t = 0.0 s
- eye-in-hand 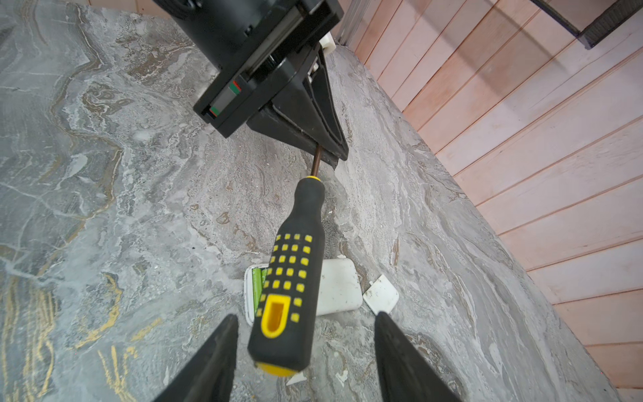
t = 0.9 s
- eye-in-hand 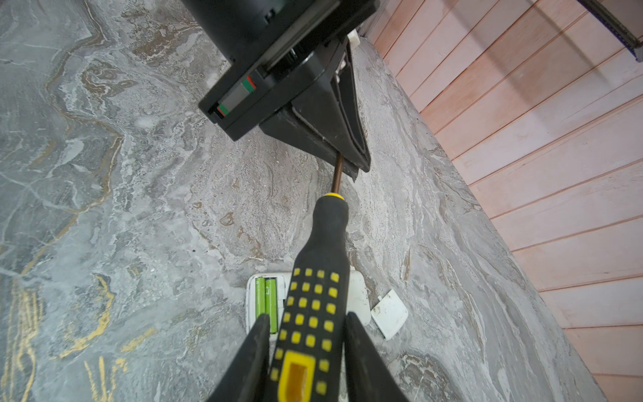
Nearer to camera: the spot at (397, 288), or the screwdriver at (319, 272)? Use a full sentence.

The spot at (397, 288) and the screwdriver at (319, 272) differ in depth, and the closer of them is the screwdriver at (319, 272).

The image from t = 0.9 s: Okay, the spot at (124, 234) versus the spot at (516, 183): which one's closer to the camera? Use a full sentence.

In the depth comparison of the spot at (124, 234) and the spot at (516, 183), the closer one is the spot at (124, 234).

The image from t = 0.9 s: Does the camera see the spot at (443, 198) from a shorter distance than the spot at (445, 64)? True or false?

True

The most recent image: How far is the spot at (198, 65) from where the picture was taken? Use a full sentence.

Seen from the camera, the spot at (198, 65) lies at a depth of 32 centimeters.

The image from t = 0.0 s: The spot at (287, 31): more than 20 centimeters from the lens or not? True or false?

False

